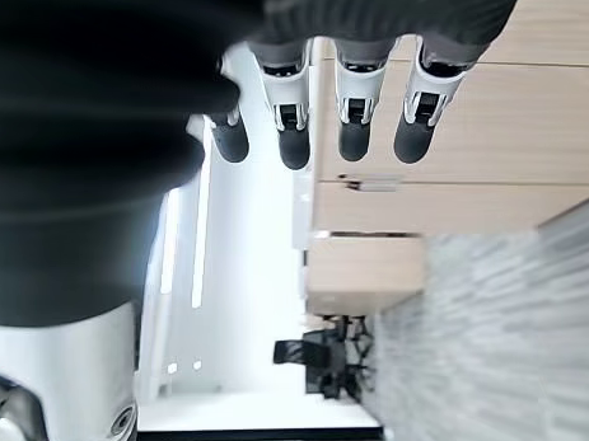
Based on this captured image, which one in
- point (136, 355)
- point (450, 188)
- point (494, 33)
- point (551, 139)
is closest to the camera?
point (494, 33)

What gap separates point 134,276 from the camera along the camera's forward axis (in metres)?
0.07

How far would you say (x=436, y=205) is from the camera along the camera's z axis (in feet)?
4.04

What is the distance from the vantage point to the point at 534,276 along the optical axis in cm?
139.1

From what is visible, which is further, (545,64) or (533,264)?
(533,264)

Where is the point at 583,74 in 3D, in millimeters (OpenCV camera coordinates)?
(454, -229, 682)

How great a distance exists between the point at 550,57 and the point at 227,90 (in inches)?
29.73

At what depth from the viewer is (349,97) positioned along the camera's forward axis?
0.19m

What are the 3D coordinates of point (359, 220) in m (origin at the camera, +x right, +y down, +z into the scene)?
(0.218, 0.002, 1.386)

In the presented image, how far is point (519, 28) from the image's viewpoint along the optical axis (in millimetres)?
621

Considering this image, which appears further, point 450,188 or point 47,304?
point 450,188

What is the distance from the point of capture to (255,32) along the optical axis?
63 millimetres

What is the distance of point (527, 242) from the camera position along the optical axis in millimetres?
1439

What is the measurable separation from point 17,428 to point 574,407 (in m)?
1.48

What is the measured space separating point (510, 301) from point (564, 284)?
0.922 feet

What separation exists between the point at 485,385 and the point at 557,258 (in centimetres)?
68.9

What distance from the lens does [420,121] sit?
16.2cm

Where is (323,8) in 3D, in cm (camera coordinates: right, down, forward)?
(0.5, -3.9, 7.9)

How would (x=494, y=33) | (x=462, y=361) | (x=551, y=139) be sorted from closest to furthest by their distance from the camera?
(x=494, y=33), (x=551, y=139), (x=462, y=361)

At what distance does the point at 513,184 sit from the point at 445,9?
114.3 centimetres

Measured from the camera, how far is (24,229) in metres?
0.05

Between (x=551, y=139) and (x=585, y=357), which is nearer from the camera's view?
(x=551, y=139)

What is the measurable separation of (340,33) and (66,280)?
0.07 meters
